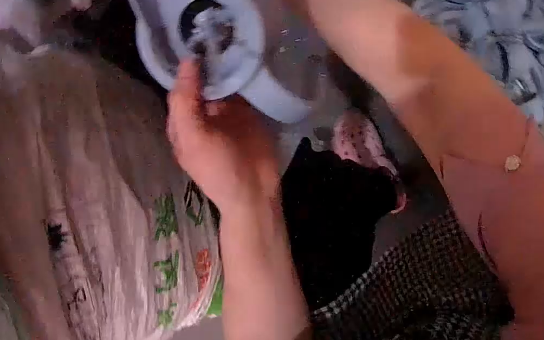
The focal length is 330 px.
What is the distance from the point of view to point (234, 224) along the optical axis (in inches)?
9.64

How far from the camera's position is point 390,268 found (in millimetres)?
399

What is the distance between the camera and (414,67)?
215 mm

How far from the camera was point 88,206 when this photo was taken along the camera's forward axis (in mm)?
406

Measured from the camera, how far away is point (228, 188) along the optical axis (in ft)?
0.744

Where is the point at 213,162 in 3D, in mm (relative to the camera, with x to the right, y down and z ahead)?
(-39, -4, 217)

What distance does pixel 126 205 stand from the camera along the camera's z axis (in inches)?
18.34

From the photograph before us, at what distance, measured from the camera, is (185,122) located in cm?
20.6

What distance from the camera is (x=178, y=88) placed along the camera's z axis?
20.0 centimetres

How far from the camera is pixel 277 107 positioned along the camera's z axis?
230 mm
